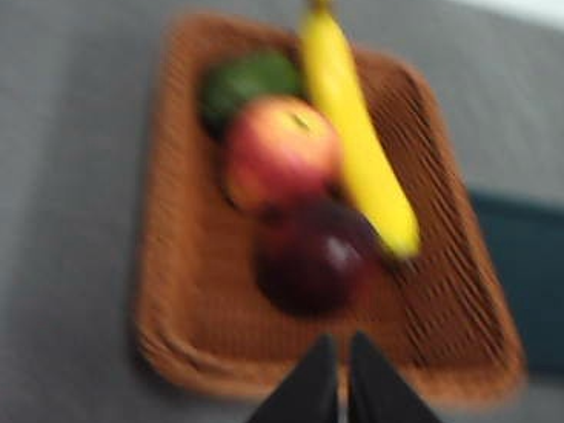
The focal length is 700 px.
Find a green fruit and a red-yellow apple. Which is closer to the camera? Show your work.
Green fruit: at (258, 74), depth ≈ 45.4 cm
Red-yellow apple: at (282, 159), depth ≈ 39.5 cm
Compare the depths: 39.5 < 45.4
Answer: red-yellow apple
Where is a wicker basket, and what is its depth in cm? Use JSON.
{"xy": [214, 336], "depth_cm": 36.6}
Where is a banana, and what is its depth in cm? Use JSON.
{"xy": [374, 193], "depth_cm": 43.1}
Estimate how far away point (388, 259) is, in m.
0.424
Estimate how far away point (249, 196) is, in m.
0.412
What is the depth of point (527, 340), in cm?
45.7
